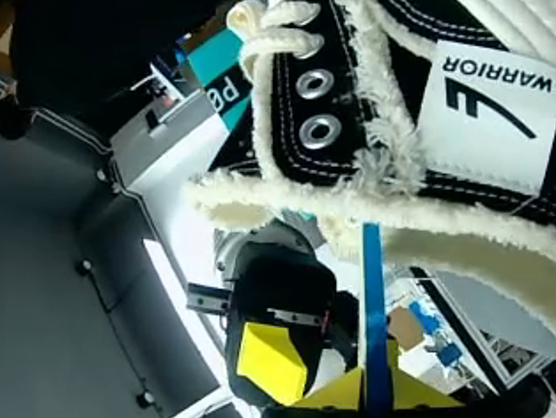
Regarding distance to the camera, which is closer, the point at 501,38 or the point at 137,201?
the point at 501,38

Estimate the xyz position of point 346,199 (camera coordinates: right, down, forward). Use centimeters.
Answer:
(1.7, -0.2, 8.9)

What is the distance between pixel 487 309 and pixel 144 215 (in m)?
3.70

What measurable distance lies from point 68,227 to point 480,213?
13.127 ft

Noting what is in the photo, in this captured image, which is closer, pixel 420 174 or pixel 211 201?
pixel 420 174

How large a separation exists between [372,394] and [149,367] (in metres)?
3.70

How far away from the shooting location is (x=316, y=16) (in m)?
0.12

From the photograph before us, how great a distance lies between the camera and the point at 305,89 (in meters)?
0.11

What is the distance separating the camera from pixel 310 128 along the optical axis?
0.10 meters

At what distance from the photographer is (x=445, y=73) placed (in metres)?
0.09

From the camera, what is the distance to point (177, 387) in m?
3.18

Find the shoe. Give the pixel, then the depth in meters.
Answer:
(489,110), 0.081 meters

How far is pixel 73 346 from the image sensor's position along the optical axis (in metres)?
2.59

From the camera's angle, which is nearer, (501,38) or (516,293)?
(501,38)

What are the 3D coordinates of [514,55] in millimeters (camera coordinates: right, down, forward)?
(60, -42, 78)

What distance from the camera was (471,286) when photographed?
0.42 m

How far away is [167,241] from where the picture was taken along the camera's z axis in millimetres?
3719

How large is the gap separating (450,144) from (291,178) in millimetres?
42
